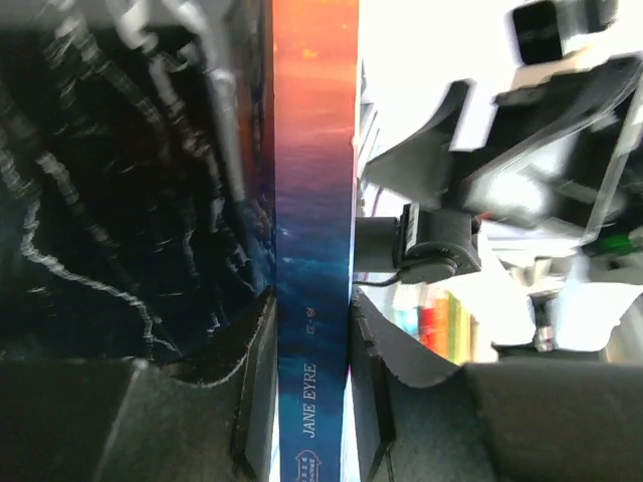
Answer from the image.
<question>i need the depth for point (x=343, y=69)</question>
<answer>0.103 m</answer>
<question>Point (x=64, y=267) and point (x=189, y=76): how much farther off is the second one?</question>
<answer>0.068 m</answer>
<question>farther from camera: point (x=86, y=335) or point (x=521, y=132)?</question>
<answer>point (x=521, y=132)</answer>
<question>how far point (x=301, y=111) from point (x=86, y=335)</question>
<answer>0.125 m</answer>
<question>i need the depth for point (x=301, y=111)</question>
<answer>0.108 m</answer>
